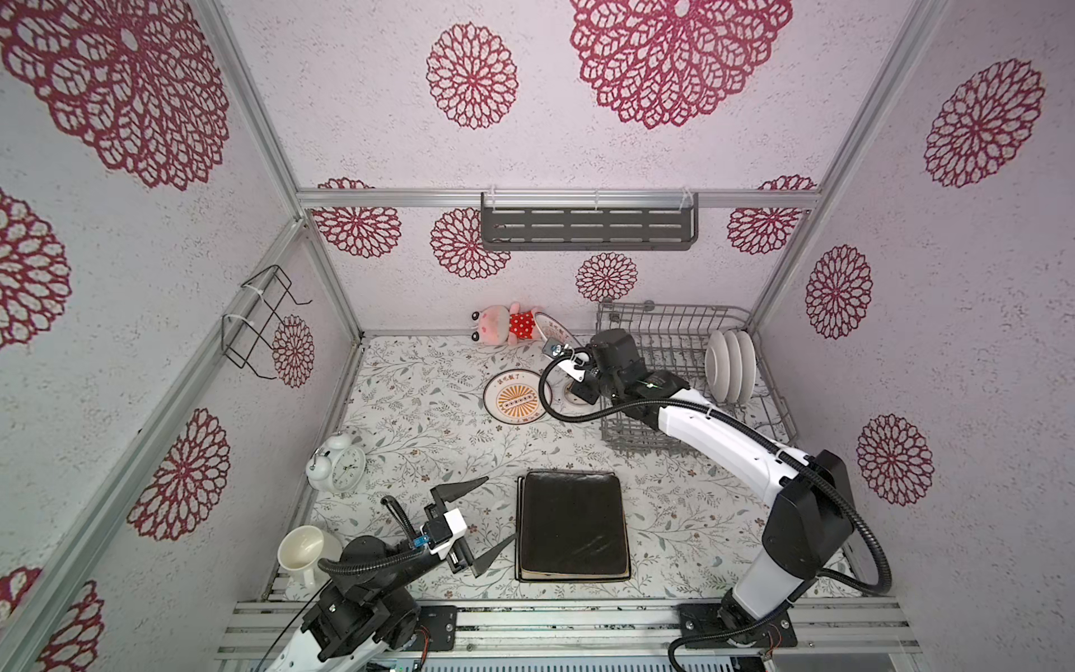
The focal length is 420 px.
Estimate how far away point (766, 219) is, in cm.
101.4
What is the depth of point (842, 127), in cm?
85.1
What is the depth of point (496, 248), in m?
1.064
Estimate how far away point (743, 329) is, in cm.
119.0
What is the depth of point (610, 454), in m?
0.984
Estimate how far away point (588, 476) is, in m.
0.888
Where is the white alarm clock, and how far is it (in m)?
(340, 466), 0.872 m
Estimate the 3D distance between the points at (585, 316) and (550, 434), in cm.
38.5
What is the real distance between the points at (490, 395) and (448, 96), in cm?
65.4
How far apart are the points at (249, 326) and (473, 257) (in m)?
0.535
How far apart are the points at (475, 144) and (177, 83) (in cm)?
48.9
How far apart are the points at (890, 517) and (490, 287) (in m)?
1.022
